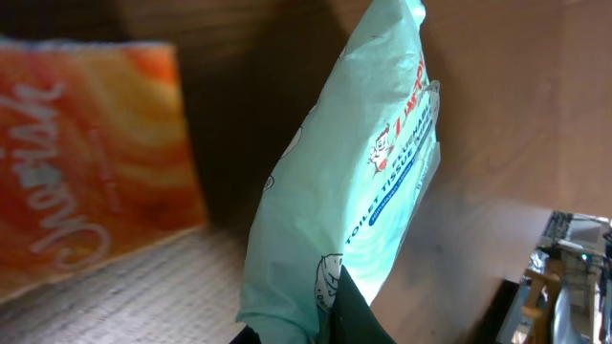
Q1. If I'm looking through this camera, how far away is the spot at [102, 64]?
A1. 6.6cm.

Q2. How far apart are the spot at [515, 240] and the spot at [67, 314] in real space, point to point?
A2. 53.3cm.

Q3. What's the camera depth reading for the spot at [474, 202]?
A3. 32.1cm.

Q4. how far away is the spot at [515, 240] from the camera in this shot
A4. 45.9cm.

